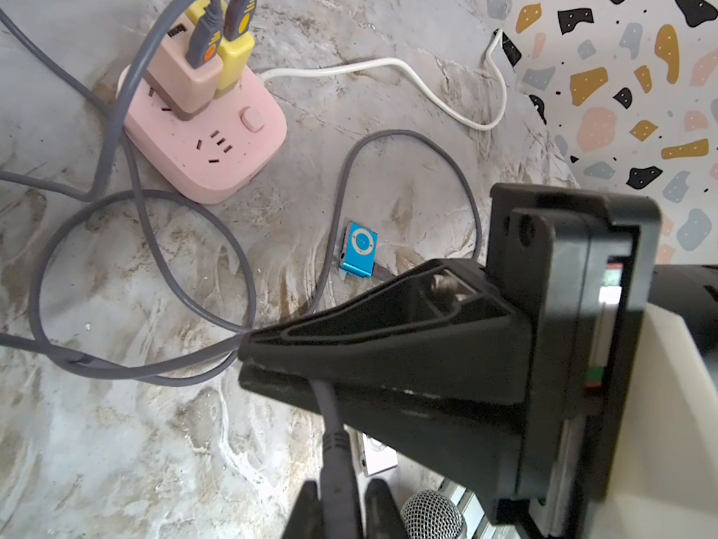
The plug is where the pink power strip has to end up. Which way does it move, left or right? Right
Should the gripper move right or left so that it ends up farther from the blue music player? Left
Assuming the plug stays put, should the pink power strip be carried down or up in the picture to reach it? Down
camera-relative depth of the pink power strip versus the plug: closer or farther? Farther
Against the blue music player as a reference, what is the depth of the plug relative to the camera? Answer farther or closer. Closer
